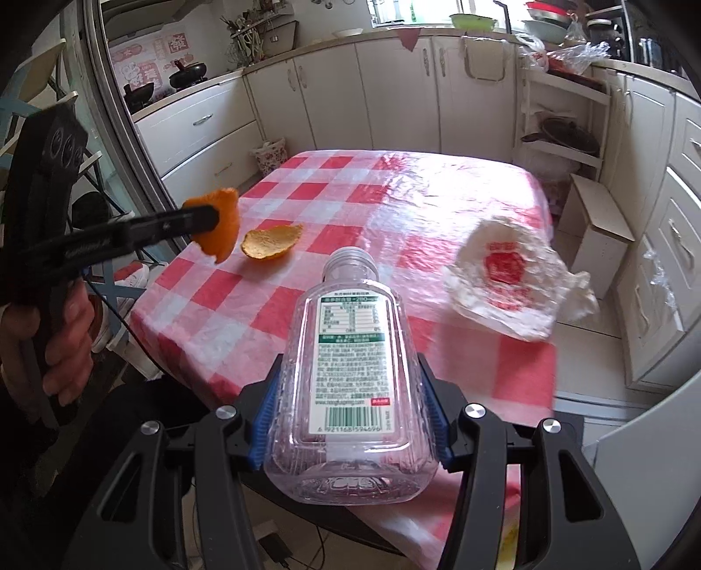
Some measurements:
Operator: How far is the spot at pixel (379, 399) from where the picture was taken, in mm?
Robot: 81 mm.
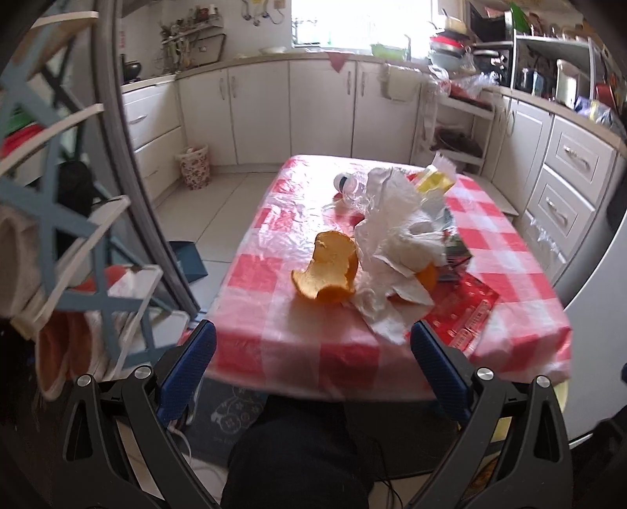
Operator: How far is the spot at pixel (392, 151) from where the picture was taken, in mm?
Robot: 1284 mm.
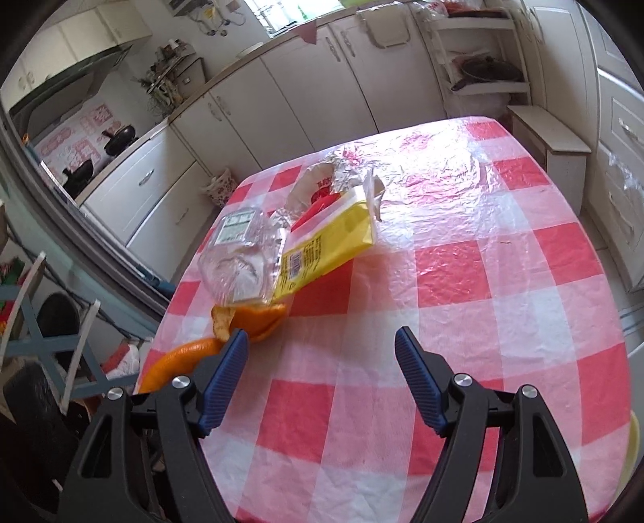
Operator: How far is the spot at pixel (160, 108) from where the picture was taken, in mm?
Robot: 1340 mm.
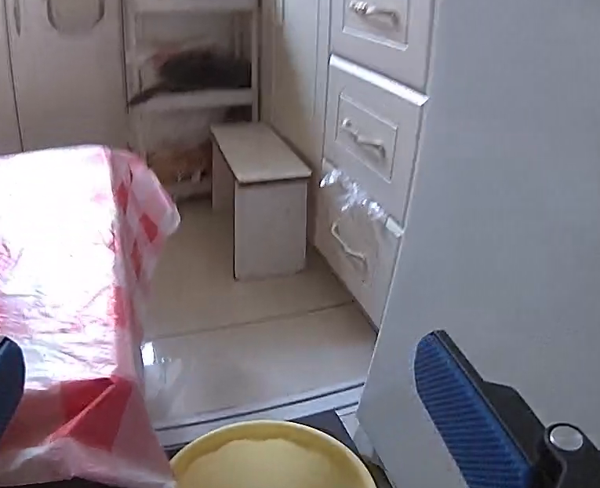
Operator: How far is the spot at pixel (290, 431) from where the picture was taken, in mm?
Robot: 499 mm.
